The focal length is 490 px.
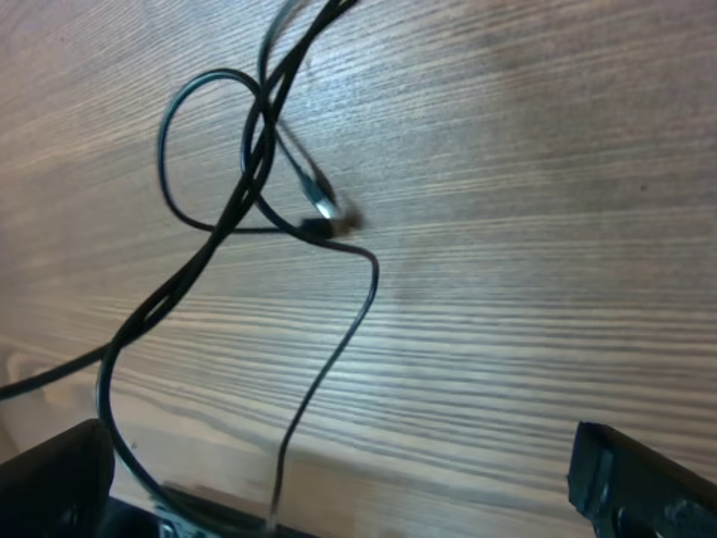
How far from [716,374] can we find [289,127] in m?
0.24

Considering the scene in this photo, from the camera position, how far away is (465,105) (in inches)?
8.55

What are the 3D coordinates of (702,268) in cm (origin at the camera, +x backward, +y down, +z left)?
(-19.7, 0.0, -13.9)

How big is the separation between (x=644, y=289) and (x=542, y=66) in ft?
0.34

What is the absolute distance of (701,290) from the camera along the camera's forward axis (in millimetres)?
200

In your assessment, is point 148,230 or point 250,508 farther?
point 250,508

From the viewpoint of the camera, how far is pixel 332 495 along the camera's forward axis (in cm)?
38.4

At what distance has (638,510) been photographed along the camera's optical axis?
0.256 feet

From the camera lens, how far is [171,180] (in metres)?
0.33

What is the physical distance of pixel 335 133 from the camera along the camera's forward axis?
255 millimetres

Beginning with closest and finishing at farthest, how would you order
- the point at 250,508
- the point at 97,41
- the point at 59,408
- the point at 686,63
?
the point at 686,63
the point at 97,41
the point at 250,508
the point at 59,408

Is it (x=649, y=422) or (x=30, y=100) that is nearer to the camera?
(x=649, y=422)

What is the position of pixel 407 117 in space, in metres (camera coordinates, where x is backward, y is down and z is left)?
(-0.232, -0.073, -0.023)

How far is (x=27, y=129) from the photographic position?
15.50 inches

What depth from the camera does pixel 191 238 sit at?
1.125 ft

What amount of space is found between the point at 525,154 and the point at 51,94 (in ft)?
1.15

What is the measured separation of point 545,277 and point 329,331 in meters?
0.14

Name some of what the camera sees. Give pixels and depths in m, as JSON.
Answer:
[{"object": "small plug", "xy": [317, 226], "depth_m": 0.285}]
